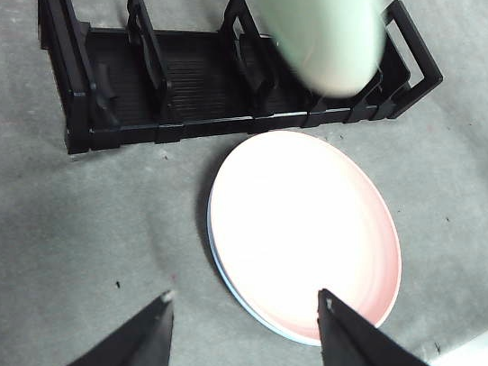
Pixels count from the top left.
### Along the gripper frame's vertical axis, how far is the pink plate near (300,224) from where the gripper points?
The up/down move of the end effector in its own frame that lines it up with the pink plate near (300,224) is 3.5 inches down.

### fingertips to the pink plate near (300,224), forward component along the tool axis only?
Only counting the approach direction, the pink plate near (300,224) is forward of the fingertip plane by 10.6 inches.

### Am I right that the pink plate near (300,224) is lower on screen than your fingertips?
No.

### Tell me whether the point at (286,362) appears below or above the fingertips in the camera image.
The point at (286,362) appears below the fingertips in the camera image.

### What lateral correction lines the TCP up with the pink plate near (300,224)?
I need to move sideways to line up with the pink plate near (300,224), and the move is 2.1 inches to the right.

